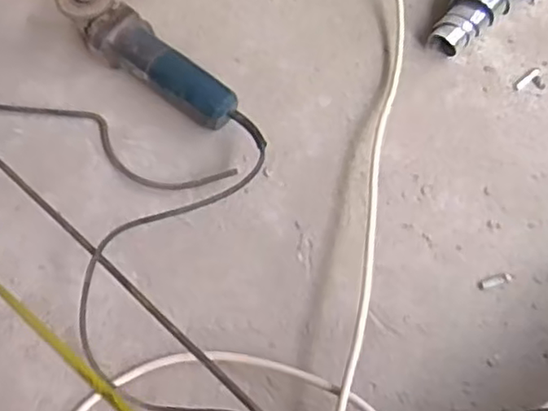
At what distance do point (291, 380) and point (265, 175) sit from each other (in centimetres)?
23.9

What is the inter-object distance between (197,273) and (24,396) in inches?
8.24

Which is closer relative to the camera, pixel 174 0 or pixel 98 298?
pixel 98 298

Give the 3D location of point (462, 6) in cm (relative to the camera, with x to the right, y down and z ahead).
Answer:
(24.1, -25.6, 79.0)

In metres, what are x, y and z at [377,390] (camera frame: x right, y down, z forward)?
(0.104, 0.183, 0.646)

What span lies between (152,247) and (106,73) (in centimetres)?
24.9

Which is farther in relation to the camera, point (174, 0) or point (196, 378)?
point (174, 0)

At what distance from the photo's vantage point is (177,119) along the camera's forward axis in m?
0.80

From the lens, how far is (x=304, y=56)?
2.706 feet

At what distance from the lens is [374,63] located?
80.2 centimetres

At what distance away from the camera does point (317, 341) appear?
0.67 metres

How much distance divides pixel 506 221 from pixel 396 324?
0.17 m

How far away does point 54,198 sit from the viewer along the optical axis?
752 mm

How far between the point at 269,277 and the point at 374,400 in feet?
0.55

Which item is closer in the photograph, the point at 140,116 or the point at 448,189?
the point at 448,189

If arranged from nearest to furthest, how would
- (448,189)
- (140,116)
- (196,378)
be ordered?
(196,378)
(448,189)
(140,116)

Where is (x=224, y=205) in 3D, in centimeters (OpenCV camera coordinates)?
(-5.8, -0.1, 75.1)

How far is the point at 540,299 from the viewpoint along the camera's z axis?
0.67 m

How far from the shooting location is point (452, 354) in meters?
0.66

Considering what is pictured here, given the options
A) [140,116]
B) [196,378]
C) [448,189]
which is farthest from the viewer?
[140,116]

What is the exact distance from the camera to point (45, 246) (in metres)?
0.74

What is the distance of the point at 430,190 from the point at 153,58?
14.39 inches

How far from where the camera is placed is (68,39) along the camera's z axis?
2.793 feet
